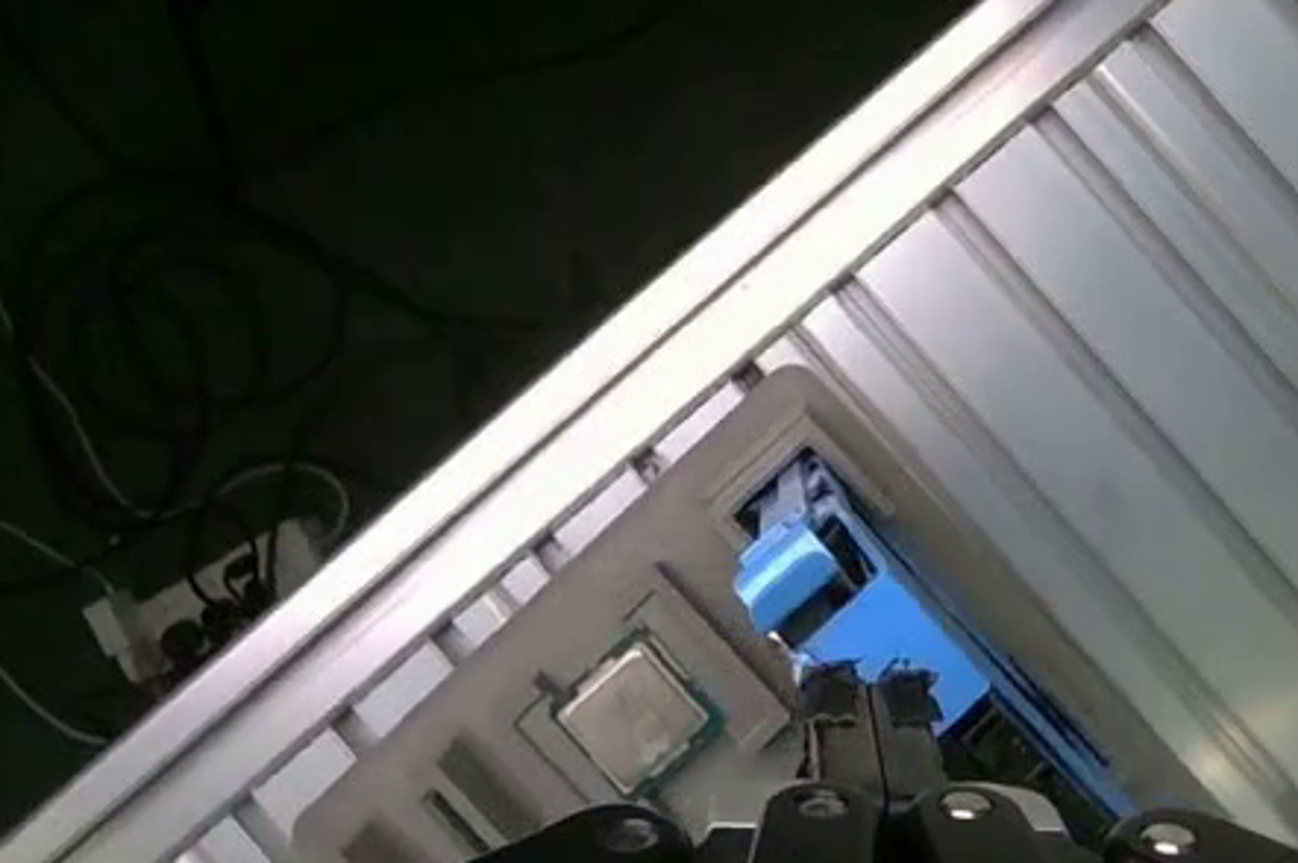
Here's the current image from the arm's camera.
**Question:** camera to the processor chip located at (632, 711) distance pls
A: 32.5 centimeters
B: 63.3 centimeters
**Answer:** A: 32.5 centimeters

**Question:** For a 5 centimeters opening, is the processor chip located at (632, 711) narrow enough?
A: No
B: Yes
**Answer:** B: Yes

